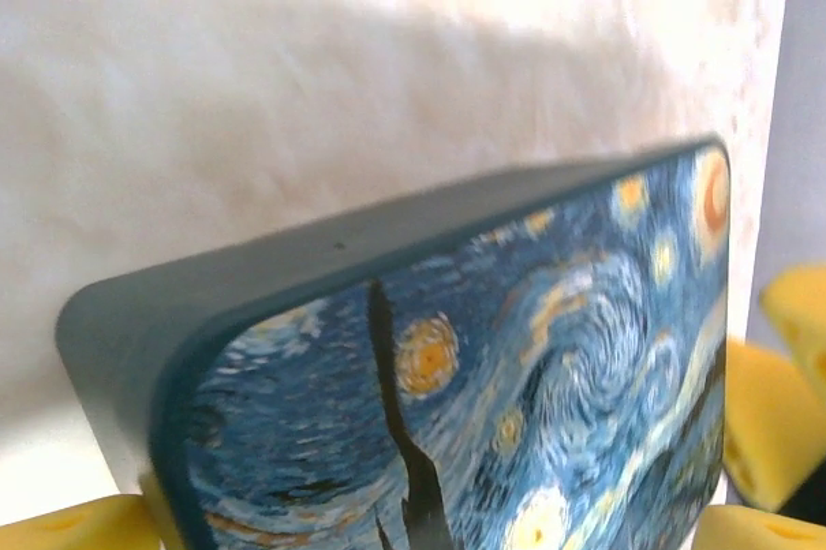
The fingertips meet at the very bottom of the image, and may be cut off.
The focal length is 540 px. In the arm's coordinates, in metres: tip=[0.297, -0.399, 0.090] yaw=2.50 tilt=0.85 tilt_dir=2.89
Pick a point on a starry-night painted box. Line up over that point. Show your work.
Starry-night painted box: at (414, 423)
Spot straight below the gripper: (426, 528)
Offset right in the picture ≈ -0.003 m
Offset up in the picture ≈ 0.020 m
Picture right, in the arm's axes = (cos(yaw), sin(yaw)) = (cos(2.50), sin(2.50)) = (-0.801, 0.598)
Picture up, in the arm's axes = (-sin(yaw), cos(yaw)) = (-0.598, -0.801)
Move = offset right · picture right + offset up · picture up = -0.003 · (-0.801, 0.598) + 0.020 · (-0.598, -0.801) = (-0.010, -0.018) m
Goal = tip + move = (0.297, -0.399) + (-0.010, -0.018) = (0.287, -0.417) m
Distance to move = √((-0.010)² + (-0.018)²) = 0.021 m
Already lined up (within 0.02 m)? 0.021 ≥ 0.02, so no
